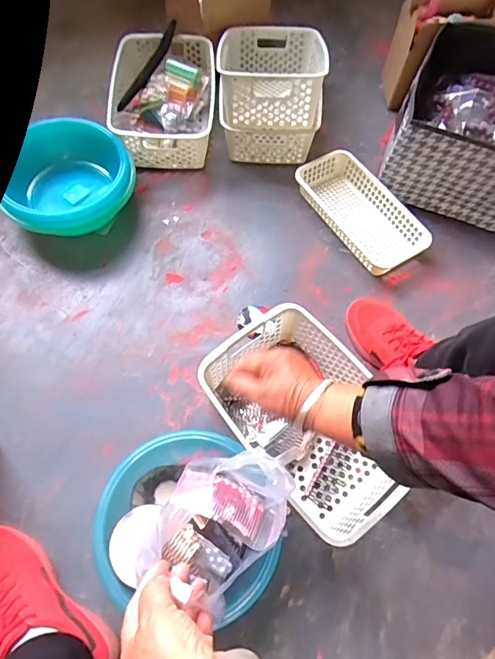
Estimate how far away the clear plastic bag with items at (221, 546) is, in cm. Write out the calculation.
Edges: (259, 449), (178, 603)
Physical size ≈ 19.5 cm
Size in the image = √((259 - 178)² + (603 - 449)²) = 174 px
Focal length ≈ 440 px
Distance from the camera = focal length · physical size / size in the image = 440 · 19.5 / 174 = 49.3 cm
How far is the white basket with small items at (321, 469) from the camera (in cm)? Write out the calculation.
Edges: (247, 307), (402, 498)
Physical size ≈ 35.3 cm
Size in the image = √((402 - 247)² + (498 - 307)²) = 246 px
Distance from the camera = focal length · physical size / size in the image = 440 · 35.3 / 246 = 63.1 cm
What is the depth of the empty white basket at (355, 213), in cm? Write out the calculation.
Edges: (314, 159), (407, 261)
Physical size ≈ 26.1 cm
Size in the image = √((407 - 314)² + (261 - 159)²) = 138 px
Distance from the camera = focal length · physical size / size in the image = 440 · 26.1 / 138 = 83.2 cm
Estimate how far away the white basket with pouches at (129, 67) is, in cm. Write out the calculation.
Edges: (160, 33), (160, 169)
Physical size ≈ 28.2 cm
Size in the image = 169 - 33 = 136 px
Distance from the camera = focal length · physical size / size in the image = 440 · 28.2 / 136 = 91.2 cm
